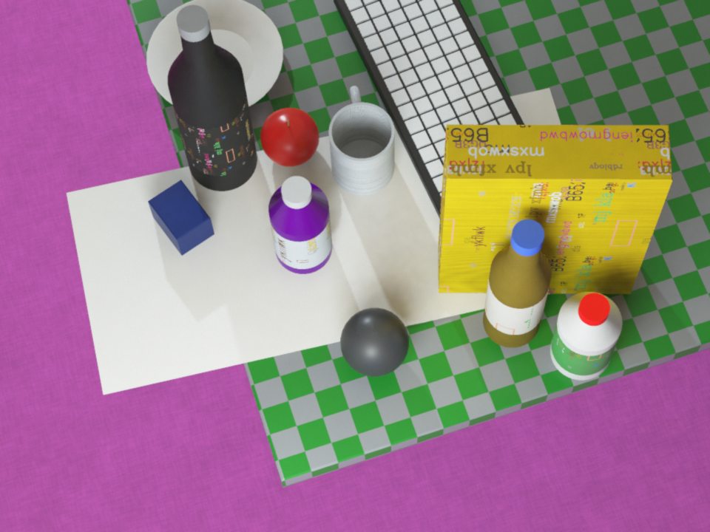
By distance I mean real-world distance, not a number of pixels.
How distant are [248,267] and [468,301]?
0.239m

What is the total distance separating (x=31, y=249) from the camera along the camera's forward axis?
2787mm

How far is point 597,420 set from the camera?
2.652 m

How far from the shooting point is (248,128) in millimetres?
1723

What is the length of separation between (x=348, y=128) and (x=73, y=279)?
1.098 meters

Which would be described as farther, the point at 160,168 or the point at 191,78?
the point at 160,168

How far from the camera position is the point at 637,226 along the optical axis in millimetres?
1580

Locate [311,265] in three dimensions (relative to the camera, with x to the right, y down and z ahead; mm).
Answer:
(-46, 0, 1744)

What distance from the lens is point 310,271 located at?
1757mm

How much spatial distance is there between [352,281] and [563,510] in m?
0.976

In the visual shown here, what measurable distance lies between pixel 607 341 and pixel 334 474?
1.071m

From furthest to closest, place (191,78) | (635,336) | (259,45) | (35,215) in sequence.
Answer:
(35,215), (259,45), (635,336), (191,78)

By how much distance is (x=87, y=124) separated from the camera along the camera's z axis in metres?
2.875

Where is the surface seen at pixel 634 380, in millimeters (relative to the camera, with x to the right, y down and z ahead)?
(454, 187, 2676)

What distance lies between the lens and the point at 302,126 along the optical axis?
5.793ft

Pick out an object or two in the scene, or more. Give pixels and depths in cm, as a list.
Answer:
- bottle (585, 335): 162.1 cm
- box (556, 188): 150.4 cm

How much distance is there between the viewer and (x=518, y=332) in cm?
168.1

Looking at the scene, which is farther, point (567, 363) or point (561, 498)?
point (561, 498)
